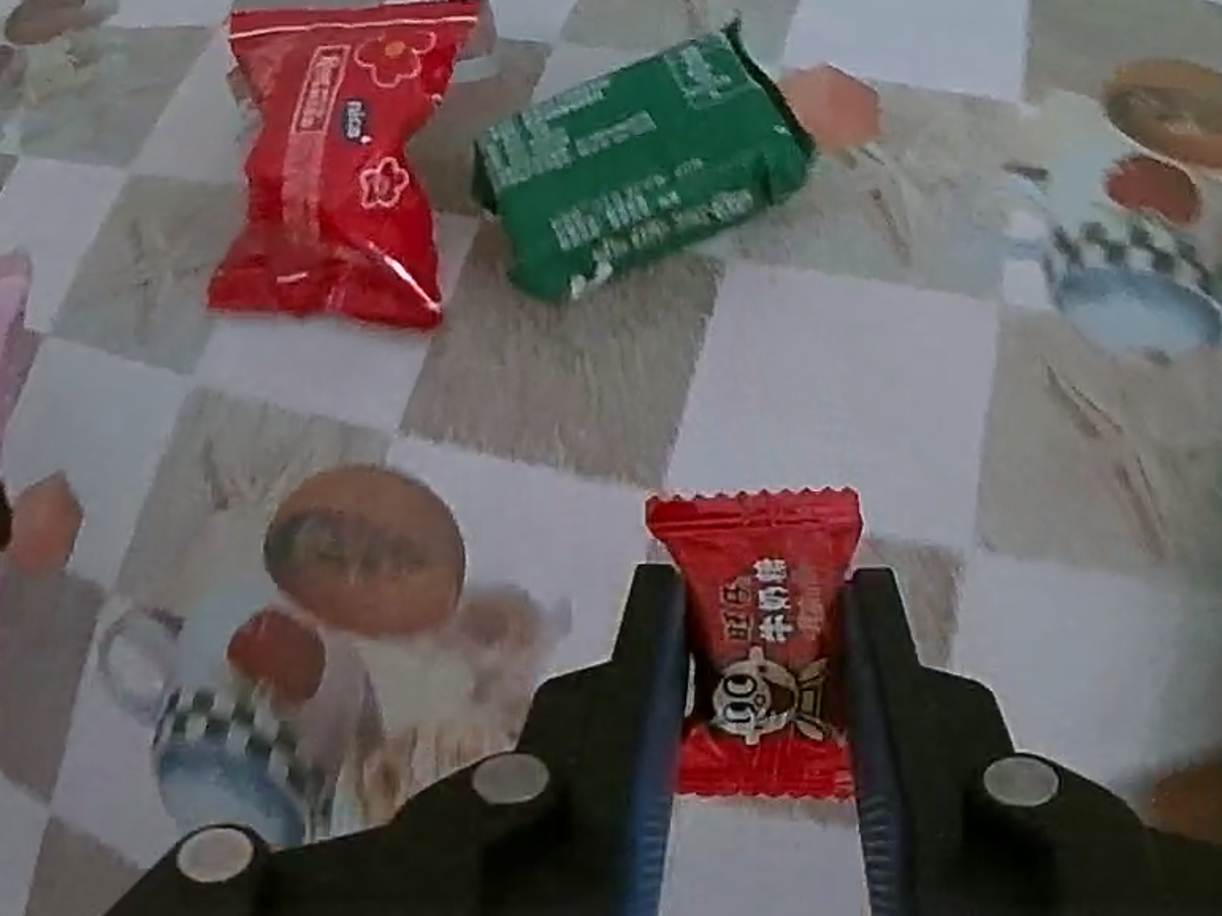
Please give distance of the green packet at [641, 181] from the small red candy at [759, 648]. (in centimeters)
~13.0cm.
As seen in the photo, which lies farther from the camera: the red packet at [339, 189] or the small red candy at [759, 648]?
The red packet.
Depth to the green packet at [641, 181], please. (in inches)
~8.7in.
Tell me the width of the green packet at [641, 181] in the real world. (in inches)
~1.9in.
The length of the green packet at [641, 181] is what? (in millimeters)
~74mm.
